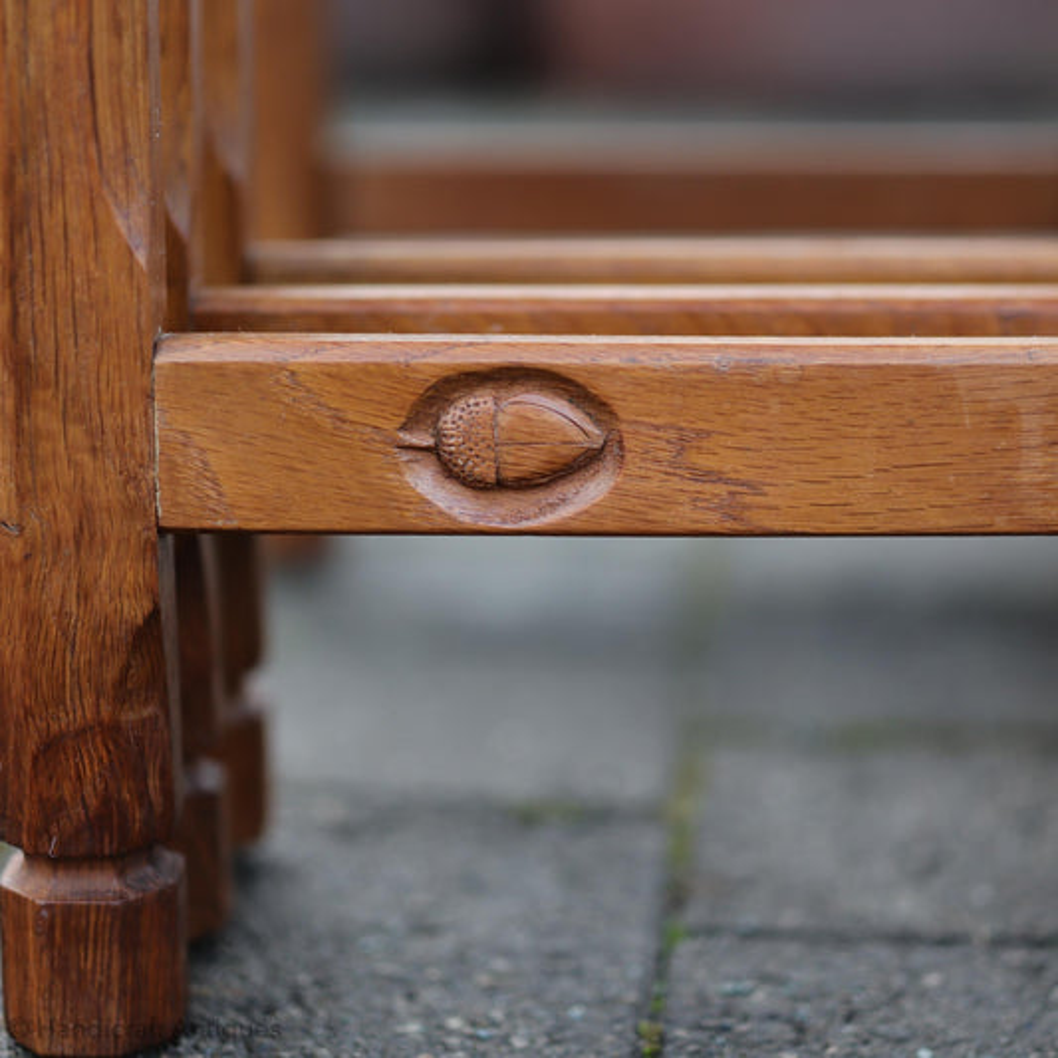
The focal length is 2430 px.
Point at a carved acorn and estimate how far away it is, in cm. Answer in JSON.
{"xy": [515, 439], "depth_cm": 46.2}
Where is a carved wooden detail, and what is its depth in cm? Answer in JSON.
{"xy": [511, 447], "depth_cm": 46.2}
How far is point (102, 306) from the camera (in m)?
0.458
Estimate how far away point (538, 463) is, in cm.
46.3
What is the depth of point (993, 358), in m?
0.457
